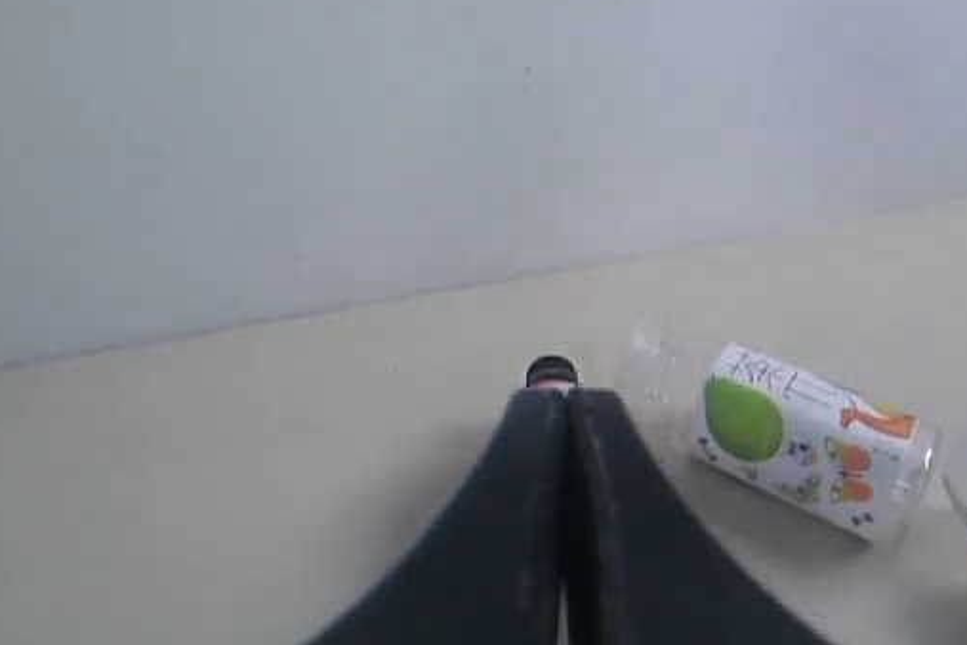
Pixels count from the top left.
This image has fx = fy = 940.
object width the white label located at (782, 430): 6.6 cm.
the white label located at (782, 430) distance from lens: 51.1 cm.
